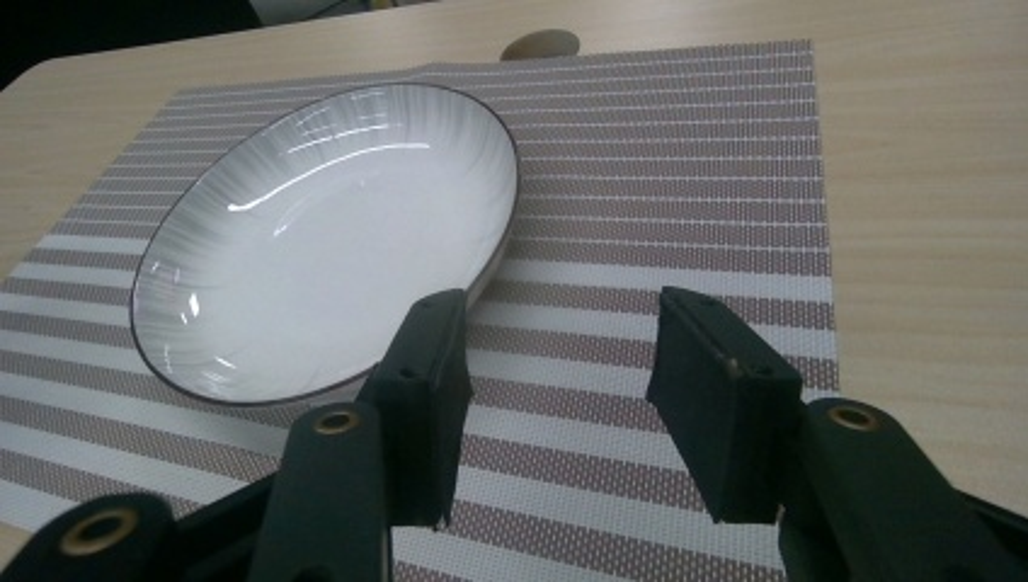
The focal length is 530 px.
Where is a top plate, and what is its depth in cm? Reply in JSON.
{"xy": [345, 219], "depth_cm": 27.0}
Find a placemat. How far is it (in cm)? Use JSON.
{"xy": [670, 146], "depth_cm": 25.1}
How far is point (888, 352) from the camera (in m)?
0.174
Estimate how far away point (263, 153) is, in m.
0.283
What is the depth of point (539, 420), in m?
0.189
